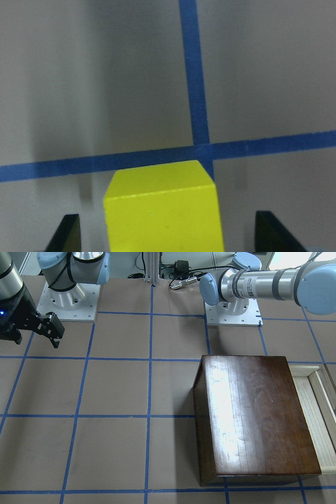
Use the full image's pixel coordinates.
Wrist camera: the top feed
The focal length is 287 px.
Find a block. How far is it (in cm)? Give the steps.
Position in the image: (161, 214)
Edge pixels: (106, 224), (219, 210)
Size in pixels = sqrt((219 - 106)^2 + (224 - 210)^2) = 114 px
Real size: about 4.9 cm
Depth = focal length * real size / size in pixels = 287 * 4.9 / 114 = 12.3 cm
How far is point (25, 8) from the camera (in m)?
0.168
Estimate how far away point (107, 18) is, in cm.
16.7
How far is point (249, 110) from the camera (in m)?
0.169
